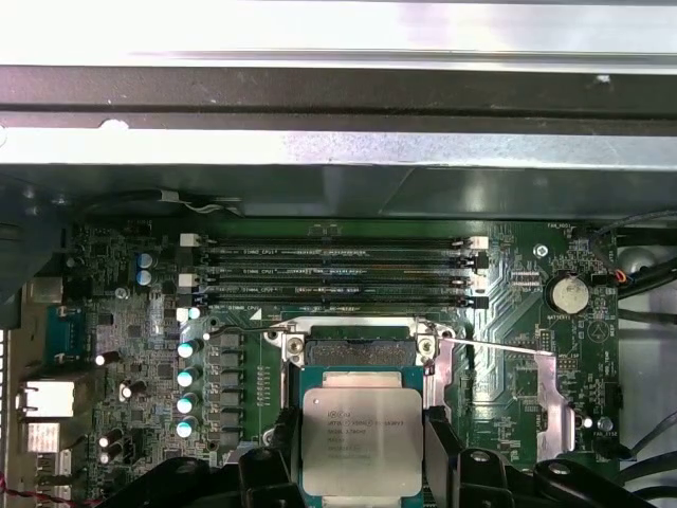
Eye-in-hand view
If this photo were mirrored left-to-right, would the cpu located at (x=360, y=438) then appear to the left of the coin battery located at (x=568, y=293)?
no
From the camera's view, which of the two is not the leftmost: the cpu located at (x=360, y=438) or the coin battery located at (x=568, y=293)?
the coin battery
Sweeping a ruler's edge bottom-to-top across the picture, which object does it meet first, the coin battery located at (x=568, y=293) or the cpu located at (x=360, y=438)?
the cpu
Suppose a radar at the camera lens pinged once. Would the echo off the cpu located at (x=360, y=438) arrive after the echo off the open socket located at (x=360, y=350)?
no
